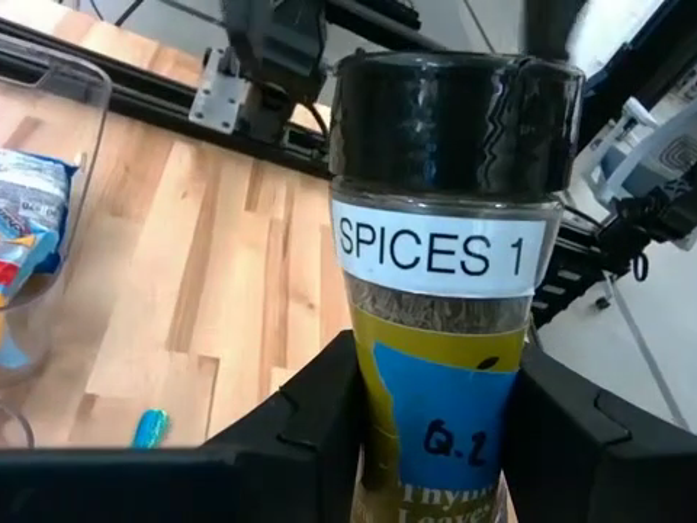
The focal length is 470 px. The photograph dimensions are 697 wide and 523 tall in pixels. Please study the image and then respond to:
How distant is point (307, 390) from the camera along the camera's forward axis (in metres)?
0.074

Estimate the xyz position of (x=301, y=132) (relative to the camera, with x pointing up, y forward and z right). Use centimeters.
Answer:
(16.7, 61.9, -6.0)

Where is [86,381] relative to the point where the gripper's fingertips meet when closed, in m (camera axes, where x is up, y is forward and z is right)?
(-0.065, 0.237, -0.204)

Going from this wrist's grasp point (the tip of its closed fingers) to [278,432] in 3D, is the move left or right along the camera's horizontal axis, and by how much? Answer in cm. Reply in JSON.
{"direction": "left", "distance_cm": 2.7}

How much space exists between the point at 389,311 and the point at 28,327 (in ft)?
1.100

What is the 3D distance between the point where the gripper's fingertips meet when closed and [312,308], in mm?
364

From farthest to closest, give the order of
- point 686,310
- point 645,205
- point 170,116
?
point 686,310 → point 645,205 → point 170,116

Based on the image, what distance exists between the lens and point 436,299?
71 mm

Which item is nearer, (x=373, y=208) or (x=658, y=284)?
(x=373, y=208)

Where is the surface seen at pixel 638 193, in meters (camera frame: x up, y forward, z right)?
(0.303, 2.005, 1.296)

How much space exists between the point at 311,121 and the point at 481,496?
2.086 feet

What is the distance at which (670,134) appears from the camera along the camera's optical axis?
5.979ft

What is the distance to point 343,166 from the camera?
0.076m

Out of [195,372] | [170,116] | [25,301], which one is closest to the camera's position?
[25,301]

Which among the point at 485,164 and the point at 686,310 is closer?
the point at 485,164

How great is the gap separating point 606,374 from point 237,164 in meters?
1.959

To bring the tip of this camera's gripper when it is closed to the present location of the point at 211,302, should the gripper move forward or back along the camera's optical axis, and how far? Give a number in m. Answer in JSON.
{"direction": "forward", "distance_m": 0.319}

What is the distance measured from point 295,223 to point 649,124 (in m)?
1.973

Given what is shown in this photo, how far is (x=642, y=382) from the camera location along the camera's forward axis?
2015 mm

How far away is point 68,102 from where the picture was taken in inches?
20.29

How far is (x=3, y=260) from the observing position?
31.3 centimetres

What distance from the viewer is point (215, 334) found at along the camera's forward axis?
0.408 metres

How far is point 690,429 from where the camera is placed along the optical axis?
194.9 centimetres

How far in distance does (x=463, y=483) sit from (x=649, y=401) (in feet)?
7.707

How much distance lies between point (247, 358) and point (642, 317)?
8.439 feet

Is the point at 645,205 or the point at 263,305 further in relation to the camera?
the point at 645,205

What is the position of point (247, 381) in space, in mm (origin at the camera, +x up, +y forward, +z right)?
(-98, 392, -82)
